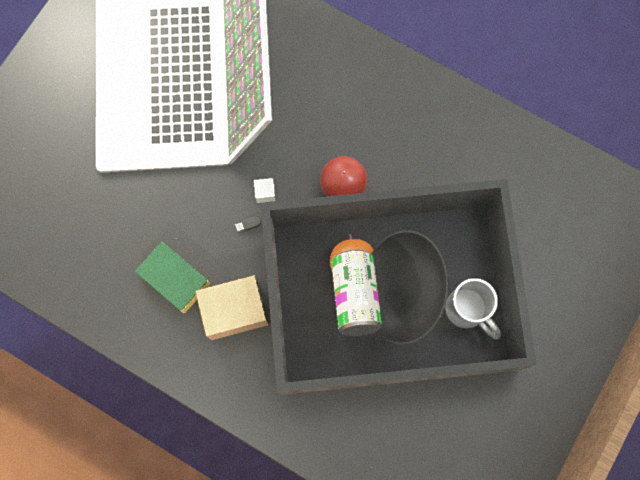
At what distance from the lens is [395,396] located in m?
1.352

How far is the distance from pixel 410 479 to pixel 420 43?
4.754 feet

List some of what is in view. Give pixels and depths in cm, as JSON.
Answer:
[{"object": "laptop", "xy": [179, 82], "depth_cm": 146.3}, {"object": "cube", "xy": [264, 190], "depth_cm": 139.8}]

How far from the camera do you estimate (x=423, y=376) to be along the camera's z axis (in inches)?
48.84

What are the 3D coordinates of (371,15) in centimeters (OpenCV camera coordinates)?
(15.3, -66.7, 241.0)

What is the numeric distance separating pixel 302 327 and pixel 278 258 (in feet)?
0.415

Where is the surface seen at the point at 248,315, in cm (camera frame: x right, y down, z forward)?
(-11.6, 12.3, 131.6)

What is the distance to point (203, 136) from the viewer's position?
144.1cm

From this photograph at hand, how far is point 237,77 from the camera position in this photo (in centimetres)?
138.8

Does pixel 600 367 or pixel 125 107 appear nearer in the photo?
pixel 600 367

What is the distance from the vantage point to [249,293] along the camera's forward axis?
4.345 feet

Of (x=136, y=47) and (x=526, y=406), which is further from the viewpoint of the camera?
(x=136, y=47)

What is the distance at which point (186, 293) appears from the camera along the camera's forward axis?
135.5cm

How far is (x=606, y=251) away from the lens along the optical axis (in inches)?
55.31

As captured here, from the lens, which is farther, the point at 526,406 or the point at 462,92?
the point at 462,92

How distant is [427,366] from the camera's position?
136.0cm

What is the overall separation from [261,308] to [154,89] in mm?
455

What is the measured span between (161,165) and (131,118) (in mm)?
105
